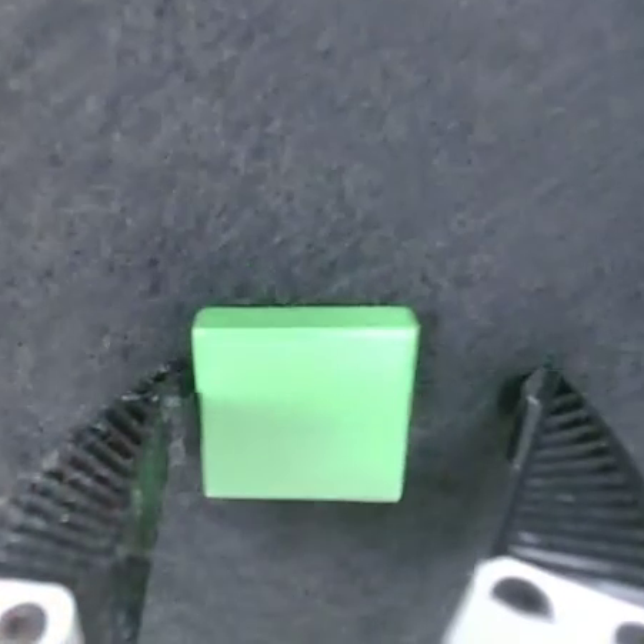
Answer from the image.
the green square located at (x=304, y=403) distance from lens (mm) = 121
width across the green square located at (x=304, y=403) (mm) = 39
